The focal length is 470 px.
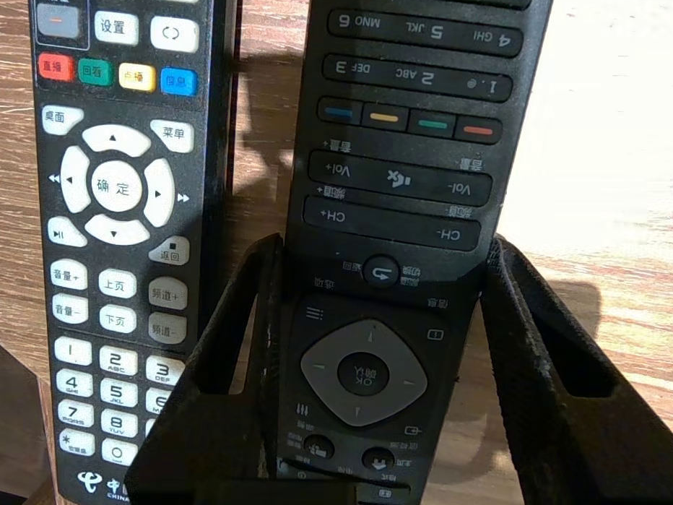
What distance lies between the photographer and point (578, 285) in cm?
14.0

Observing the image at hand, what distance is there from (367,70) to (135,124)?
73 millimetres

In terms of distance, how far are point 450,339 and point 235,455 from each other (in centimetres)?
6.0

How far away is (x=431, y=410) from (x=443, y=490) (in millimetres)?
81

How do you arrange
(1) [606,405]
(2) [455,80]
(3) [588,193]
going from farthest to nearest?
(3) [588,193]
(2) [455,80]
(1) [606,405]

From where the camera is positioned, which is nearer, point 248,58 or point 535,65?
point 535,65

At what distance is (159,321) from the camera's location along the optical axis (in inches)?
5.76

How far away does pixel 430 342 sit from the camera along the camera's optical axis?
107 millimetres

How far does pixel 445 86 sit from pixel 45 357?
6.46 inches

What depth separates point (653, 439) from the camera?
6.4 cm

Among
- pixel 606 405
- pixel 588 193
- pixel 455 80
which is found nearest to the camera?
pixel 606 405

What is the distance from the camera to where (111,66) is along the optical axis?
0.417ft

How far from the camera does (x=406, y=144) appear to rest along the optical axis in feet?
0.324

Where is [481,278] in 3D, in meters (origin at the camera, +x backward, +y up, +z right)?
(-0.103, -0.006, 0.032)

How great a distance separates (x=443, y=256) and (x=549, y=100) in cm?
5.9

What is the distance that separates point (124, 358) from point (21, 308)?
4.6 cm

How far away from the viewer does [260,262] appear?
0.103 meters

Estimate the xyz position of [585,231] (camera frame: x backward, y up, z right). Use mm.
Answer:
(-135, 6, 72)

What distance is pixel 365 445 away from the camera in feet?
0.371

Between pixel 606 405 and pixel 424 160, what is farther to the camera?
pixel 424 160

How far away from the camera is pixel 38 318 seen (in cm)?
16.2

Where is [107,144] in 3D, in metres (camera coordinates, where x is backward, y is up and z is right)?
(-0.133, 0.031, -0.067)
